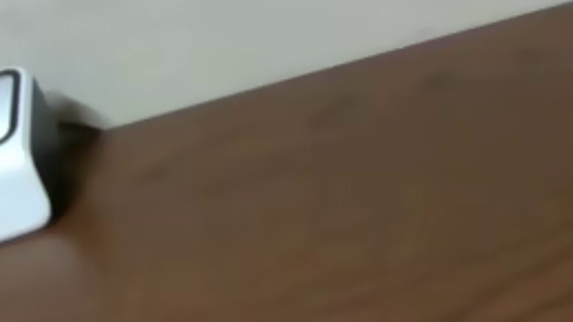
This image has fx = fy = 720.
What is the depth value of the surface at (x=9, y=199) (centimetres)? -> 49.2 centimeters, roughly.
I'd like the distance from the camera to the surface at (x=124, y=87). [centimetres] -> The camera is 62.6 centimeters from the surface at (x=124, y=87).
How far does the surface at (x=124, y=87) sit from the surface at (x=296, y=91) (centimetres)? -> It's about 15.1 centimeters.
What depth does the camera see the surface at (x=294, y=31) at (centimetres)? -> Roughly 60.6 centimeters from the viewpoint.
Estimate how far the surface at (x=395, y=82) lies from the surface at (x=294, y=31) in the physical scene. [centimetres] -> About 10.2 centimeters, straight-line.
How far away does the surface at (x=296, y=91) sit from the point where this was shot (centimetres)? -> Looks like 59.8 centimeters.
